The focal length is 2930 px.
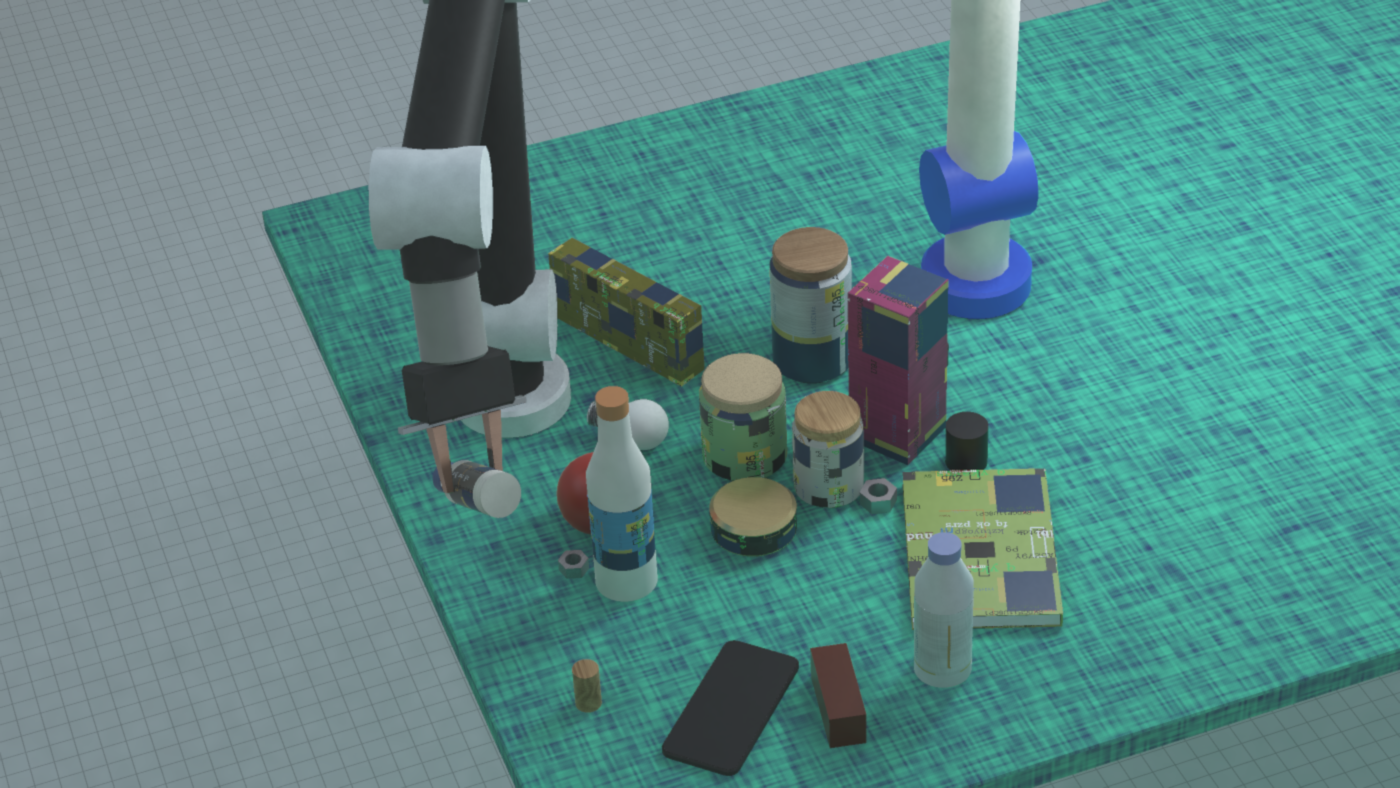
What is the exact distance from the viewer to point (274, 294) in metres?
4.592

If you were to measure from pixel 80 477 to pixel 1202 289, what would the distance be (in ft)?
6.077

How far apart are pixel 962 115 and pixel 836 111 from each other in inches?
18.23

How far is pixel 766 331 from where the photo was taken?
10.220 ft

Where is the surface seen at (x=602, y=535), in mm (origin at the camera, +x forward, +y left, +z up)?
(2758, 92, -133)

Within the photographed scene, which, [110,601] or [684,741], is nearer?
[684,741]

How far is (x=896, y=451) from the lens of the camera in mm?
2937

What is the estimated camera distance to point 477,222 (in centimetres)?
261.6

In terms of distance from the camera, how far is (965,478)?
9.500ft

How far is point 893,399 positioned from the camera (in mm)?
2896

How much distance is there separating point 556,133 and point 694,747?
2.391m

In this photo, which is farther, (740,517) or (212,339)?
(212,339)

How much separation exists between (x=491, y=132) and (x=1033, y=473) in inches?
24.82

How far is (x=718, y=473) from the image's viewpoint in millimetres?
2928

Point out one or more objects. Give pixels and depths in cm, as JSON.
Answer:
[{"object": "phone", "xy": [730, 708], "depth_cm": 267.9}]

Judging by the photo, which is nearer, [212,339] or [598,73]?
[212,339]

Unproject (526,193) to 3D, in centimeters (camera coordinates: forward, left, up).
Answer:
(288.7, 17.1, 19.8)

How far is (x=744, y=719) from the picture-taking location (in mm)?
2668
